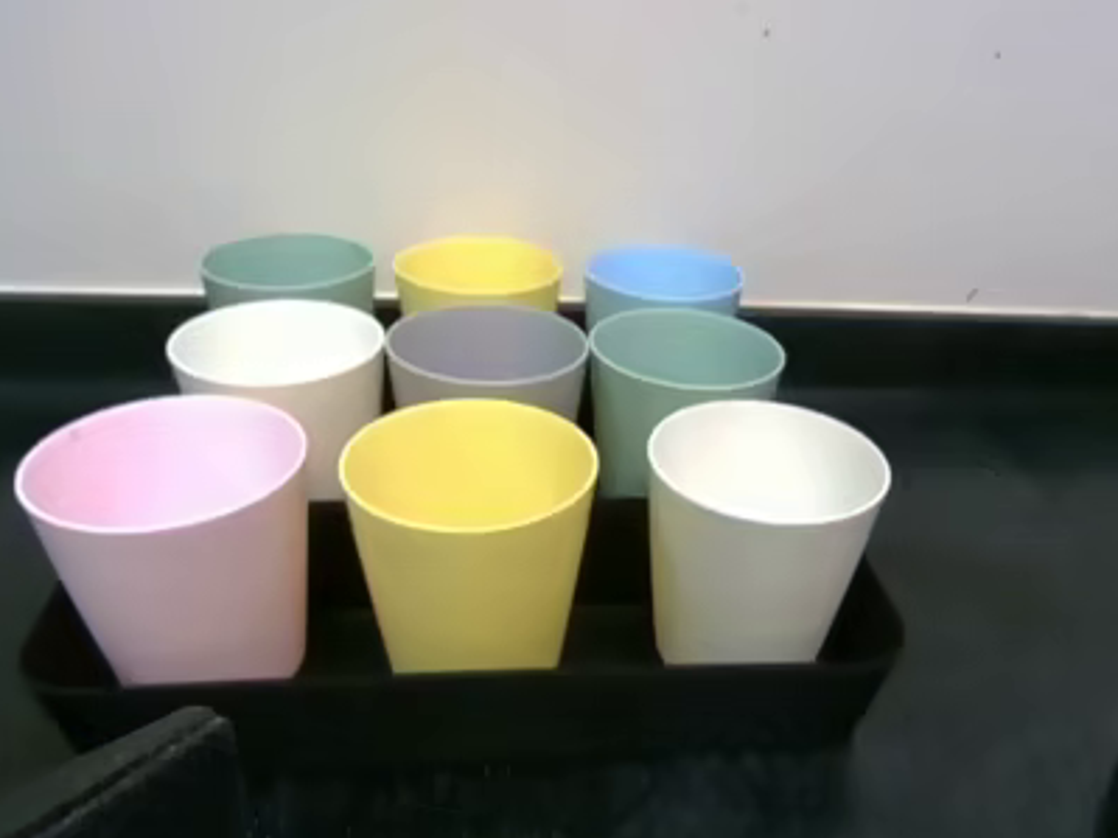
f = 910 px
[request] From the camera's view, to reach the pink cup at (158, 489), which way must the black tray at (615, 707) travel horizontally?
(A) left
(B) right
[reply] A
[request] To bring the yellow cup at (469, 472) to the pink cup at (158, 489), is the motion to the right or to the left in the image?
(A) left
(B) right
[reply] A
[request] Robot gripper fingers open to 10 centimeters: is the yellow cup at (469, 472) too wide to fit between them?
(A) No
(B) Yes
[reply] A
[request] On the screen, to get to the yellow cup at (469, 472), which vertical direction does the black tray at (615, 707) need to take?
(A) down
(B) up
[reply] B
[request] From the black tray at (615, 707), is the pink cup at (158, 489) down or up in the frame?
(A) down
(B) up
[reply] B
